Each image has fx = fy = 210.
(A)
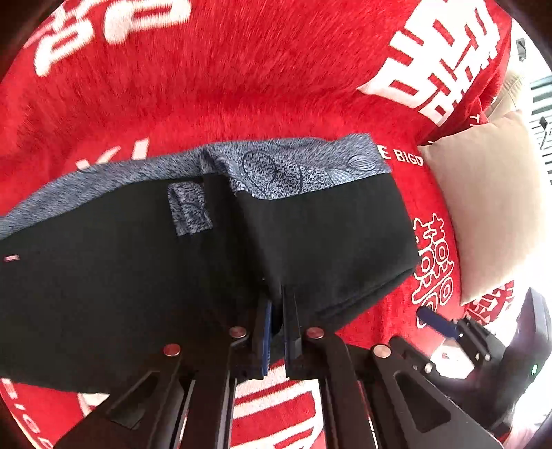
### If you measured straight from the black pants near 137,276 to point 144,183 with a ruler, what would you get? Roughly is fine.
72 mm

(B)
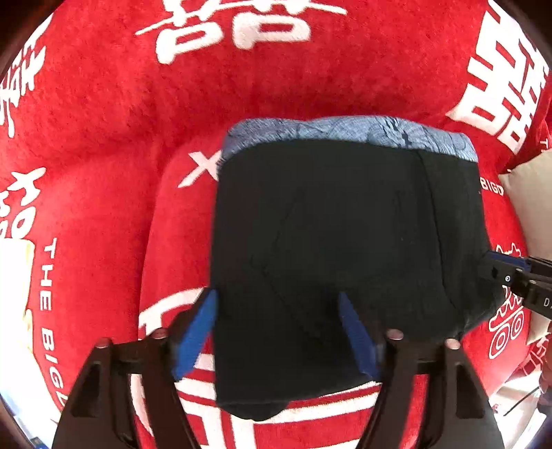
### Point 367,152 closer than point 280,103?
yes

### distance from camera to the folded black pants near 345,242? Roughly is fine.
119 mm

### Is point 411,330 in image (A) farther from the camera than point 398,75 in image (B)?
yes

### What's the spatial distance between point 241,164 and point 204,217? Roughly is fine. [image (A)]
46 mm

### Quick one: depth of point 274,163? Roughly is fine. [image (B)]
131 mm

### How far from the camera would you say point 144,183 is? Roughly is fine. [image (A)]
142 mm

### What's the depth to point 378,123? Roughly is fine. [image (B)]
139 mm

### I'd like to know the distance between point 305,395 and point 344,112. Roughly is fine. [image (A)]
360 mm

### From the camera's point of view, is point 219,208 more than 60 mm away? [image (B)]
yes

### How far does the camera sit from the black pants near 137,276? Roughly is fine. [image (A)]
129 mm

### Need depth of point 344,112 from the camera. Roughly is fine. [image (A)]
261 mm

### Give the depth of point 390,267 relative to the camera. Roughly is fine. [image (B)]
117 mm

